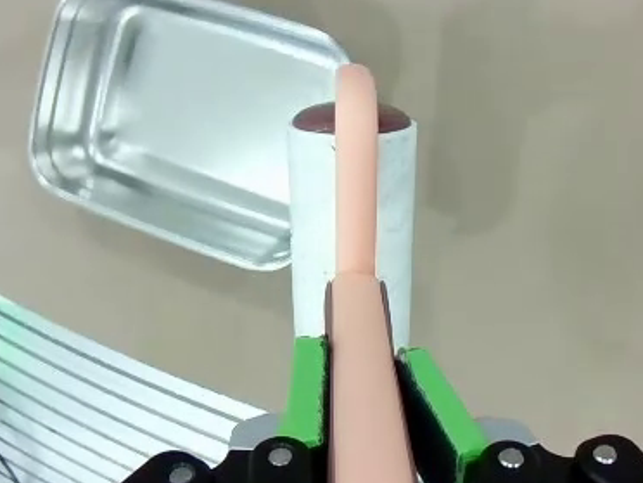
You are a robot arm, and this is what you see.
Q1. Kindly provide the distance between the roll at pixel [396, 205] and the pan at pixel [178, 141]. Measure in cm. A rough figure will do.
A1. Roughly 23 centimetres

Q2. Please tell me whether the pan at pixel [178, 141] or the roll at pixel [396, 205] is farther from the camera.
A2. The pan

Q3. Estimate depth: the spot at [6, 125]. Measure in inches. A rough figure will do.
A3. Roughly 16 inches

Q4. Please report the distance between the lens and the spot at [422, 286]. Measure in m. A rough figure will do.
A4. Roughly 0.37 metres

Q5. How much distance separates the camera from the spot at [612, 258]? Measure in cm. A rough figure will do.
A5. Roughly 34 centimetres

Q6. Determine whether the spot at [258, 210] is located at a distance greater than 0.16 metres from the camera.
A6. Yes

